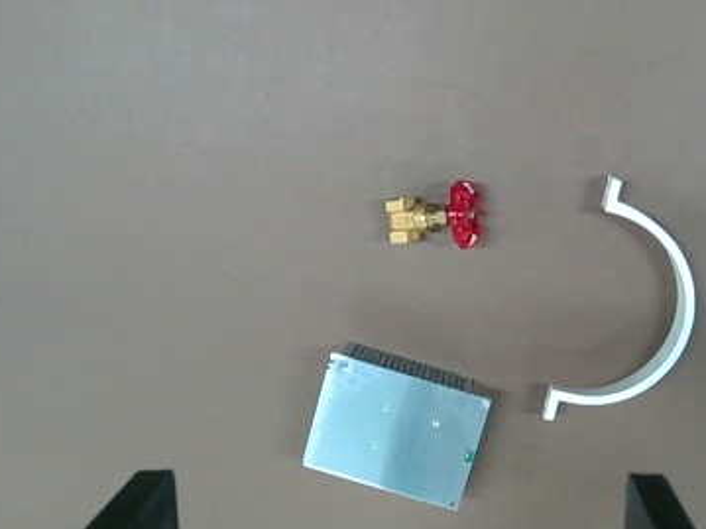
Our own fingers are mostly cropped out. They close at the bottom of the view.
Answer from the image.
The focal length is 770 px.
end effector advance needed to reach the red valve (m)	0.410
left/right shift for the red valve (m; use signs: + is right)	0.023
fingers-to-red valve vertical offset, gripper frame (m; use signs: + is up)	0.047
